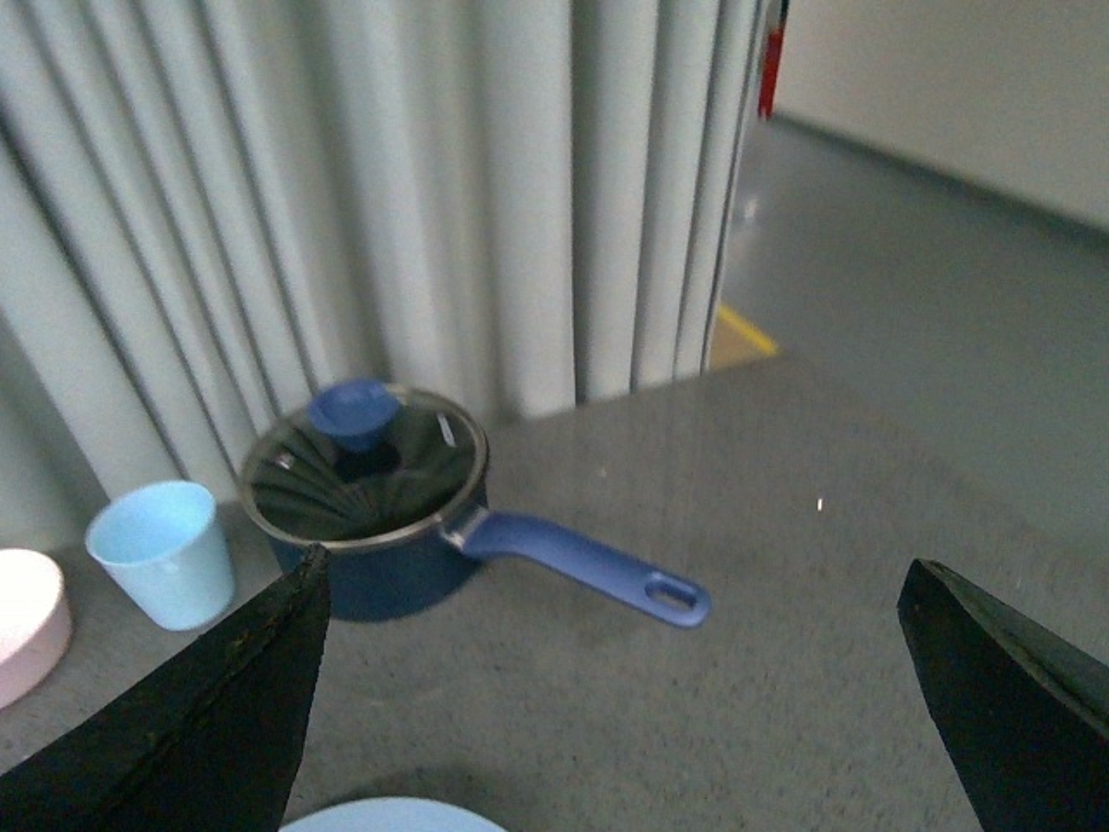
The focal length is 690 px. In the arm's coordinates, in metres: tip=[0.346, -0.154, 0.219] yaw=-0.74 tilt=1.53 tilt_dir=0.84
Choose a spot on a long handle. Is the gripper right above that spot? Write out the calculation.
Long handle: pixel (491, 536)
Going straight down, the gripper lands: below the image
Offset right in the image ≈ -0.062 m
Offset up in the image ≈ 0.258 m
Image right, in the arm's axes = (cos(yaw), sin(yaw)) = (cos(-0.74), sin(-0.74)) = (0.738, -0.674)
Image up, in the arm's axes = (-sin(yaw), cos(yaw)) = (0.674, 0.738)
Move = offset right * image right + offset up * image up = -0.062 * (0.738, -0.674) + 0.258 * (0.674, 0.738) = (0.128, 0.232) m
Target = tip + move = (0.346, -0.154) + (0.128, 0.232) = (0.474, 0.078) m
Distance to move = sqrt(0.128^2 + 0.232^2) = 0.265 m
Lined up (within 0.02 m)? 0.265 >= 0.02, so no
